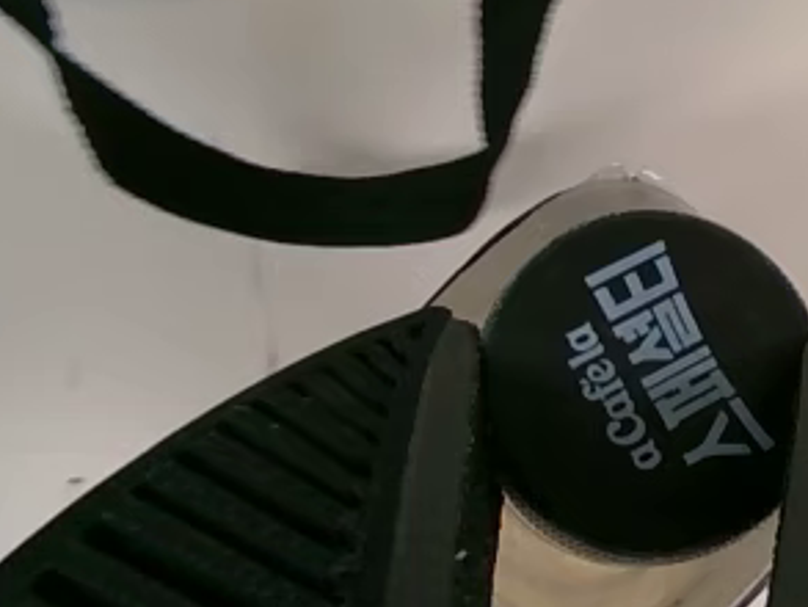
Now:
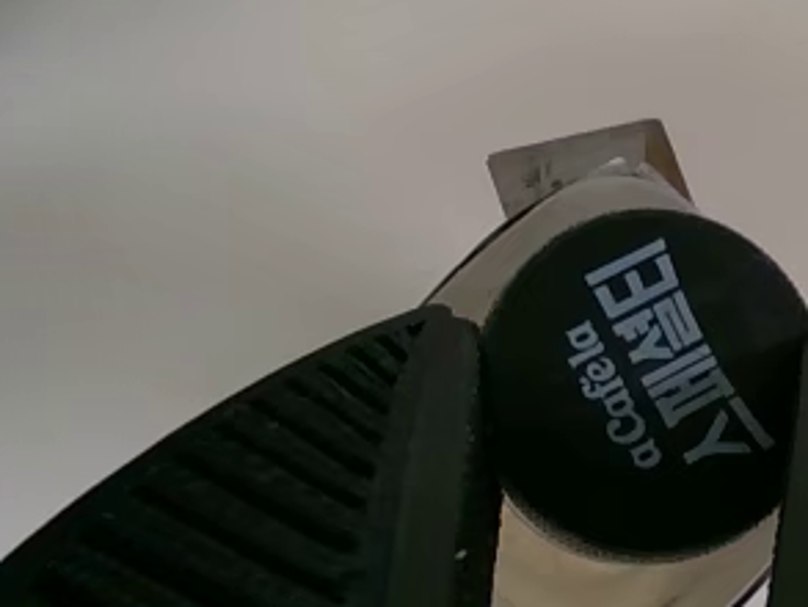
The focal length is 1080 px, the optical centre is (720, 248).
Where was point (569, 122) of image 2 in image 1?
out of view
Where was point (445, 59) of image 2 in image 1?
out of view
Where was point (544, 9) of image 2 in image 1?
out of view
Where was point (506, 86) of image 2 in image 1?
out of view
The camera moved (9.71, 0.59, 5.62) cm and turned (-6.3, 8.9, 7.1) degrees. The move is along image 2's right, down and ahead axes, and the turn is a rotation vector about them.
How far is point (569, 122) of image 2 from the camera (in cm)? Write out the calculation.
In image 1: out of view, so can't triangulate
Depth by eye ≈ 36.3 cm
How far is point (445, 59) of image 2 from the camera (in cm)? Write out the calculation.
In image 1: out of view, so can't triangulate
Depth by eye ≈ 35.9 cm
